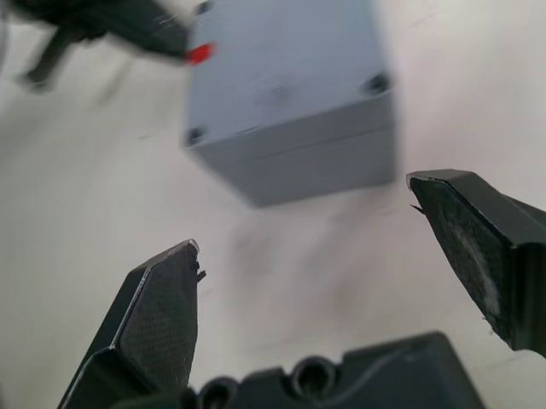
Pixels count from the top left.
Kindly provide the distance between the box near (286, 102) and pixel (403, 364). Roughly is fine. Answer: 82 millimeters
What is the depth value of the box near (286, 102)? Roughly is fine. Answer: 105 millimeters
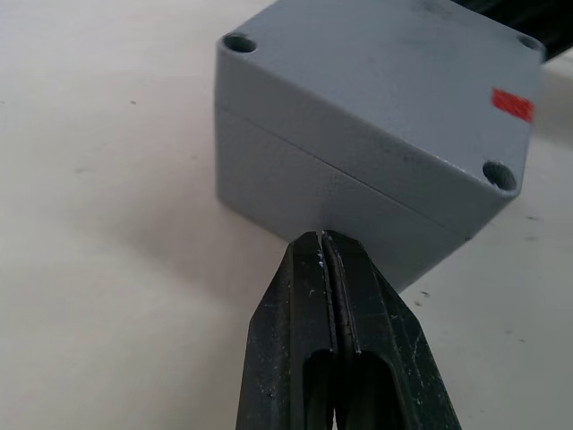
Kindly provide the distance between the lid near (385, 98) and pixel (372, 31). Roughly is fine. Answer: 28 millimeters
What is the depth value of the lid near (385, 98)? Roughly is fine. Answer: 74 millimeters
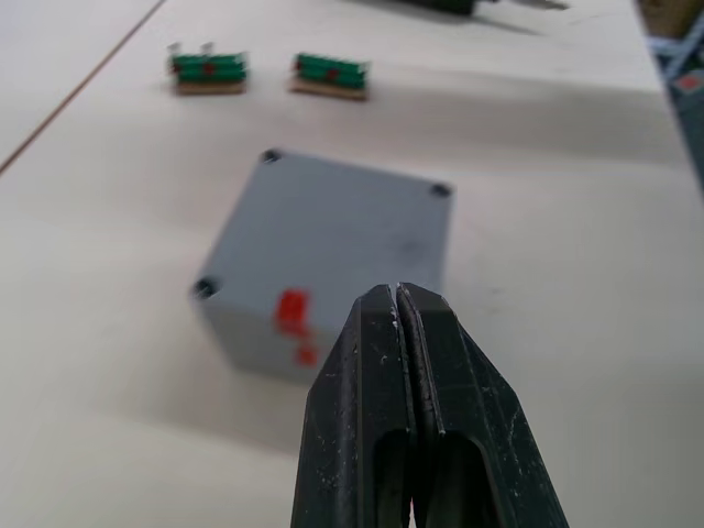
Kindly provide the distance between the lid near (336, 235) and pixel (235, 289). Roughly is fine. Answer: 37 millimeters
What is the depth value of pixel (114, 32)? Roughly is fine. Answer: 306 millimeters
